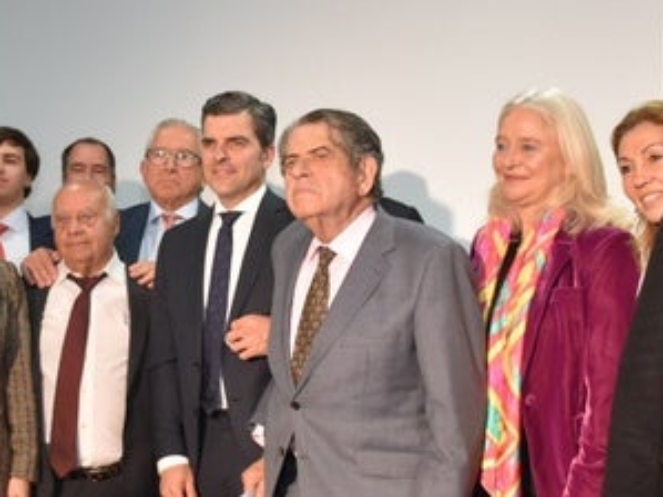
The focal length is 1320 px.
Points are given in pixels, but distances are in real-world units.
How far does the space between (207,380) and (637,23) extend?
3397 mm

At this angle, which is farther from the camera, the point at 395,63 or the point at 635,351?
the point at 395,63

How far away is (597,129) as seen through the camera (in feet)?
19.8

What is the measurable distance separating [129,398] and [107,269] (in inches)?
14.0

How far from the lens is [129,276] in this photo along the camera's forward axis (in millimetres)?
3655

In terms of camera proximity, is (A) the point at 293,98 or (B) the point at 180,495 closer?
(B) the point at 180,495

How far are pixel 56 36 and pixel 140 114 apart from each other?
553 millimetres

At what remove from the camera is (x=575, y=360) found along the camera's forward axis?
2.91m

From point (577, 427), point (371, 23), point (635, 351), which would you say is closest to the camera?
point (635, 351)

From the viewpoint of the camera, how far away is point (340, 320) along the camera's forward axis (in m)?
2.91

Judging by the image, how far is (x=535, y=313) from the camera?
9.71 ft

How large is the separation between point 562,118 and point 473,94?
3.04 m

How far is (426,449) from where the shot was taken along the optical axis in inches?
114

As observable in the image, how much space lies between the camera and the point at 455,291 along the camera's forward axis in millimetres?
2922

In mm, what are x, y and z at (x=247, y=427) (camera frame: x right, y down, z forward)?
(-212, 446, 3312)

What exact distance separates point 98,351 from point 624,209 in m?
1.40

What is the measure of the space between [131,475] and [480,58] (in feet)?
10.5

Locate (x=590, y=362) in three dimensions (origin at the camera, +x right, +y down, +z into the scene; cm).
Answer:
(54, 24, 285)

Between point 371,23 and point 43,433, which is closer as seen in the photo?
point 43,433

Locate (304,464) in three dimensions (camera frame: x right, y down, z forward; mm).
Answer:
(-61, 477, 2942)

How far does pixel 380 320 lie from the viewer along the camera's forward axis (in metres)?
2.89

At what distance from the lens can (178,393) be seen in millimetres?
3433

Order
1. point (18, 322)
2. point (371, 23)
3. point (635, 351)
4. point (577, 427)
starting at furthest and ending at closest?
point (371, 23), point (18, 322), point (577, 427), point (635, 351)
